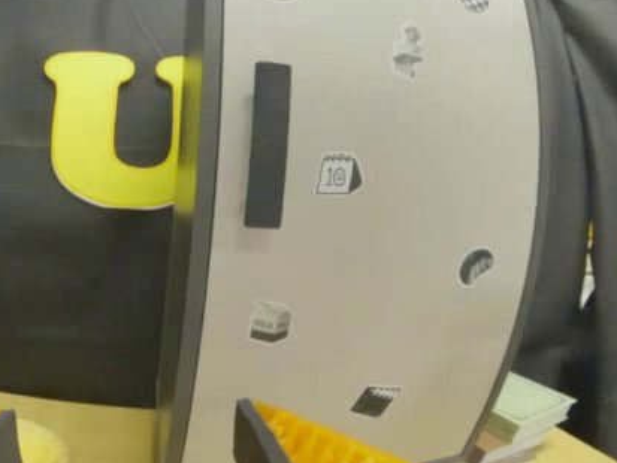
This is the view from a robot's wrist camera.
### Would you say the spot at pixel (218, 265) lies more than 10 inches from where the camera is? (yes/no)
yes

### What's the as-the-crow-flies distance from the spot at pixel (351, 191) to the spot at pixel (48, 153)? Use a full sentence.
The distance of the spot at pixel (351, 191) from the spot at pixel (48, 153) is about 25.1 inches.

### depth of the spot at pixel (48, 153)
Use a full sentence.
From the viewpoint of this photo, the spot at pixel (48, 153) is 30.8 inches away.

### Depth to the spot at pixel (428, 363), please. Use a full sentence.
Along the camera's viewing axis, the spot at pixel (428, 363) is 20.4 inches out.

